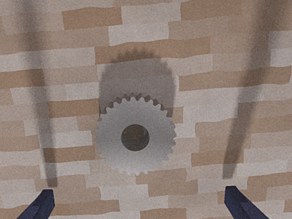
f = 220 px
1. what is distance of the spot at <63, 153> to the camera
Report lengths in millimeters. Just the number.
132
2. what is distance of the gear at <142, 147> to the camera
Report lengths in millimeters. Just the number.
118
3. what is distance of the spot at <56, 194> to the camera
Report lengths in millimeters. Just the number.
137
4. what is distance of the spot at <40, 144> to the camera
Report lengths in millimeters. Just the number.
130
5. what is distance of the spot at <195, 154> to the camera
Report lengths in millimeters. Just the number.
137
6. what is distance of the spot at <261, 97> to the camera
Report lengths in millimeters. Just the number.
133
